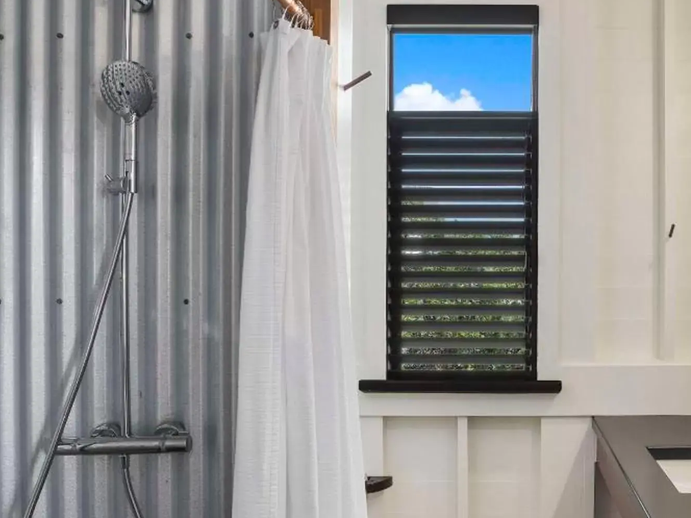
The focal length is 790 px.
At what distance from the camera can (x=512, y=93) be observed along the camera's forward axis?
9.14 feet

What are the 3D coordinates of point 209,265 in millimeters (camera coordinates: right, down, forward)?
(-304, 16, 1963)

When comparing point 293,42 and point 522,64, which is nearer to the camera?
point 293,42

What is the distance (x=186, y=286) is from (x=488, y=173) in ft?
4.02

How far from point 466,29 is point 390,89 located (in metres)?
0.35

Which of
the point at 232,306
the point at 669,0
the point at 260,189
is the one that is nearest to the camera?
the point at 260,189

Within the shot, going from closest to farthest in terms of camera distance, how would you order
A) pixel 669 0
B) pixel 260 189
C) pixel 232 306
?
pixel 260 189 → pixel 232 306 → pixel 669 0

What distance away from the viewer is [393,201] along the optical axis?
2.83m

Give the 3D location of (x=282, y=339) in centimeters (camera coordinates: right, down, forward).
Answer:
(-11, 15, 158)

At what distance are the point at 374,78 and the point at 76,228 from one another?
4.10 feet

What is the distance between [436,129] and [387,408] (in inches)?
39.7

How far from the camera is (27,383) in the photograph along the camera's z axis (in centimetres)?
202

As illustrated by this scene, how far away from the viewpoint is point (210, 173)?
1.97m

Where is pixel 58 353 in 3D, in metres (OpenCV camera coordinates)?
(-0.64, 0.22, 2.01)

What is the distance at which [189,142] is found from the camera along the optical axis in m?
1.97

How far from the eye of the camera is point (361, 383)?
281cm

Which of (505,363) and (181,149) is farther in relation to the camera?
(505,363)

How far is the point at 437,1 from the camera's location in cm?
278

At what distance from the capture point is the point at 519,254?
273 centimetres

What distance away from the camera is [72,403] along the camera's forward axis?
1.93m

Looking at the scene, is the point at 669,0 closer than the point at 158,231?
No

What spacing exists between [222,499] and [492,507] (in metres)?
1.21

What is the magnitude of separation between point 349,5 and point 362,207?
2.59ft
